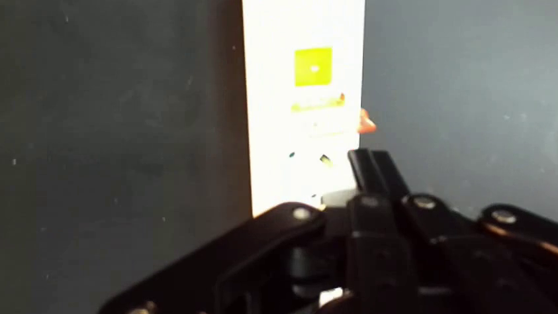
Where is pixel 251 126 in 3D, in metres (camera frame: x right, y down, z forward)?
(-0.015, -0.017, 0.269)

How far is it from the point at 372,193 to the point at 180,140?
6.13 inches

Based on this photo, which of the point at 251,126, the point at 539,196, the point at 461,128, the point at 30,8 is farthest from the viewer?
the point at 539,196

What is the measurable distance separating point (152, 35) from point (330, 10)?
89 millimetres

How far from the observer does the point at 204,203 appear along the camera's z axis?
0.941 ft

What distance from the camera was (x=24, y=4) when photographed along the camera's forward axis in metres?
0.213

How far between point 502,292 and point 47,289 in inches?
9.95

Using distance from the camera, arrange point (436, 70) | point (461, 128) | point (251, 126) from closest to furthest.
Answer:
point (251, 126)
point (436, 70)
point (461, 128)

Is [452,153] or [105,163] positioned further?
[452,153]

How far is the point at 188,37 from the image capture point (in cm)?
24.6

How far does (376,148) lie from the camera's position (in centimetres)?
31.7

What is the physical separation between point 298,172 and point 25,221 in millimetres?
143

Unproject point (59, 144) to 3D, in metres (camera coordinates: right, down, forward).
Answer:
(-0.109, -0.006, 0.243)

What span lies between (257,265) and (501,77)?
0.290 meters

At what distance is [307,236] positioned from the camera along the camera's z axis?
117 millimetres

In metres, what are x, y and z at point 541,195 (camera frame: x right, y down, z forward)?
(0.215, 0.031, 0.399)

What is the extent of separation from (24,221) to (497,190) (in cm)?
32.4

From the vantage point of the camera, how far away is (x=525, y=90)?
1.139ft

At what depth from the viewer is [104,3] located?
0.225m

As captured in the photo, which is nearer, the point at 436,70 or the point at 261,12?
the point at 261,12

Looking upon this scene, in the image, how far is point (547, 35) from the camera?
0.335 metres

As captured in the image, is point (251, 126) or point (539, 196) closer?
point (251, 126)

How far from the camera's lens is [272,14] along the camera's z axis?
0.740 feet
